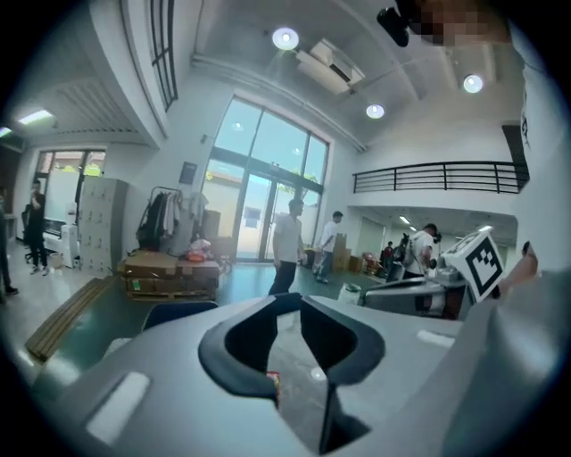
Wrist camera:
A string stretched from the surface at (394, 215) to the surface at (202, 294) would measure 19 feet.
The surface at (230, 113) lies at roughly 8 feet from the camera.
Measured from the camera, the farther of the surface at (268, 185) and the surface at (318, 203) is the surface at (318, 203).
